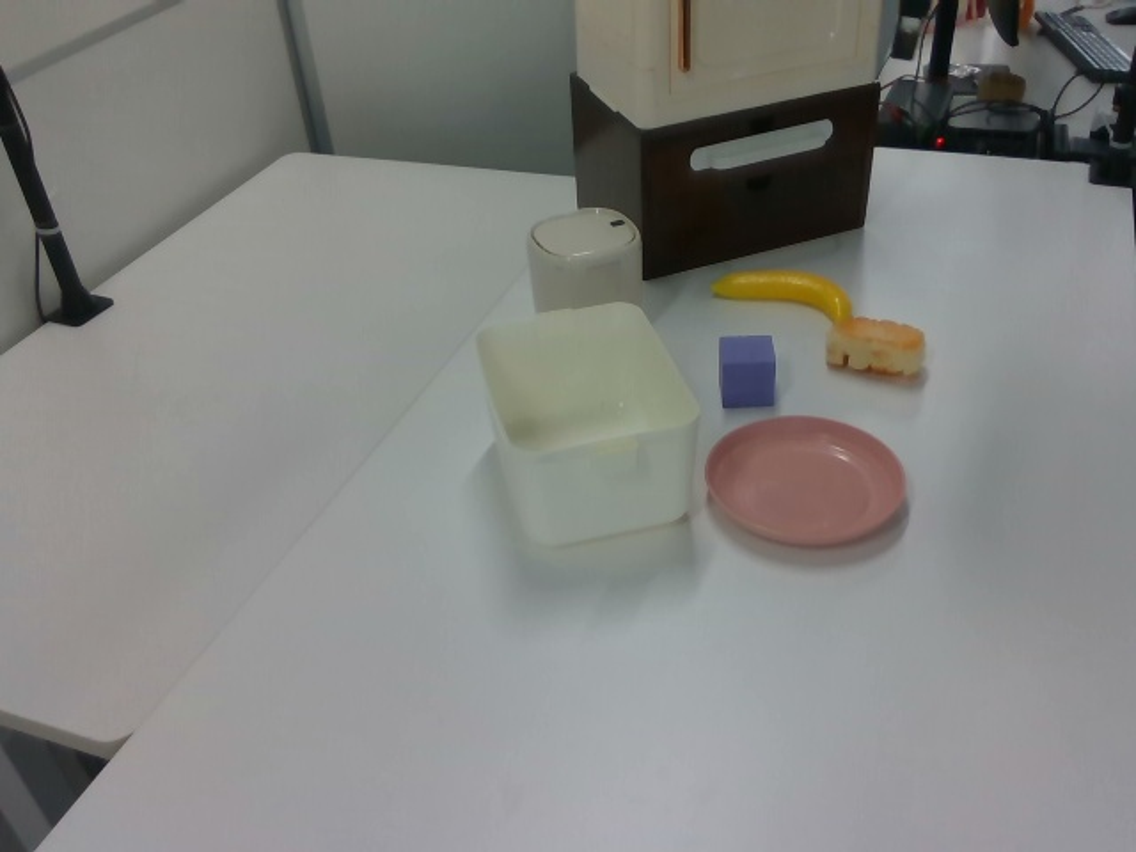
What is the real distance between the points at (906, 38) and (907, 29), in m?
0.008
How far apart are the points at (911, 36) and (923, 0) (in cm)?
3.5
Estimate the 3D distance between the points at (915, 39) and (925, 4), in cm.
4.2
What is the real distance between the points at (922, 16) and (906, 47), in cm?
2.8
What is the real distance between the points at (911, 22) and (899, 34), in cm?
1.7
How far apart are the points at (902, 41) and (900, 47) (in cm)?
0.5
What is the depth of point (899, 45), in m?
0.987
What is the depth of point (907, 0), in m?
0.956
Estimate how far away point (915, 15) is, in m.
0.967
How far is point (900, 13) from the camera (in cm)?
97.6
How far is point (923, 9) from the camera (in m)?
0.953
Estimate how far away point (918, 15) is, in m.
0.965
